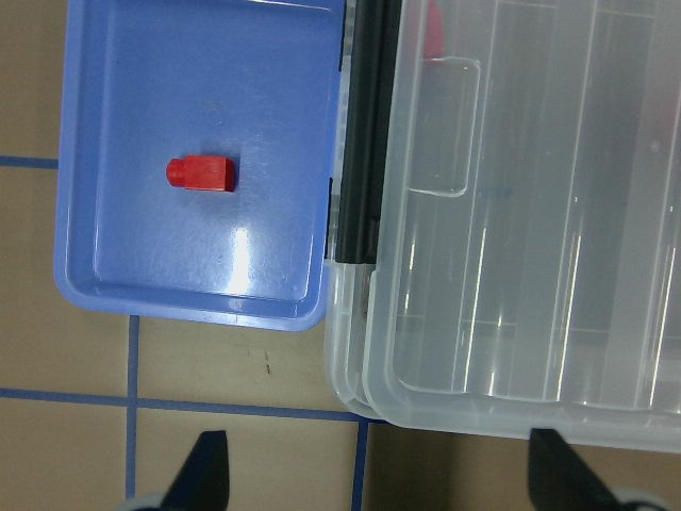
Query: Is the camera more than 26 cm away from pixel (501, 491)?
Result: Yep
